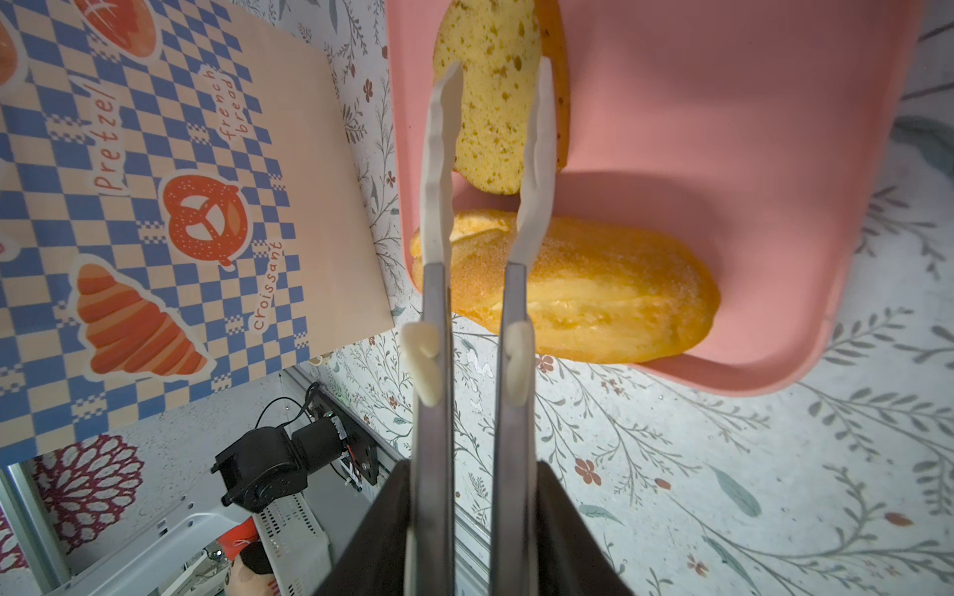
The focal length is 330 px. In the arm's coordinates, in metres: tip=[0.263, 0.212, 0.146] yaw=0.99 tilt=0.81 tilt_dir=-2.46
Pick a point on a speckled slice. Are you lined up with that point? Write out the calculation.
Speckled slice: at (491, 103)
Where the gripper would land if it went straight down: (605, 368)
Offset right in the picture ≈ -0.083 m
Offset up in the picture ≈ 0.123 m
Picture right, in the arm's axes = (cos(yaw), sin(yaw)) = (cos(0.99), sin(0.99)) = (0.549, 0.836)
Picture up, in the arm's axes = (-sin(yaw), cos(yaw)) = (-0.836, 0.549)
Move = offset right × picture right + offset up × picture up = -0.083 × (0.549, 0.836) + 0.123 × (-0.836, 0.549) = (-0.148, -0.002) m
Goal = tip + move = (0.263, 0.212) + (-0.148, -0.002) = (0.115, 0.210) m
Distance to move = √((-0.148)² + (-0.002)²) = 0.148 m
Lined up (within 0.02 m)? 0.148 ≥ 0.02, so no
